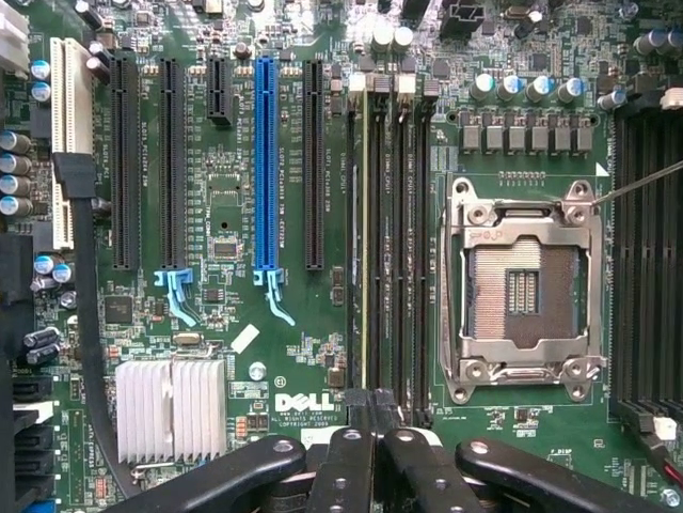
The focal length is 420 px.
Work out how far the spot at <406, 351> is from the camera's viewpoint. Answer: 7.5 inches
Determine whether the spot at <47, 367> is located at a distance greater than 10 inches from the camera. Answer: no
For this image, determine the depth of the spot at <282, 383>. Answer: 7.5 inches
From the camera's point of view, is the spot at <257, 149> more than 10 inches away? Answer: no
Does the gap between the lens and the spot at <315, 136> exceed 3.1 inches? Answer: yes
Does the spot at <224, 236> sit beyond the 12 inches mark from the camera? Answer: no
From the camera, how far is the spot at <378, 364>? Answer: 7.4 inches
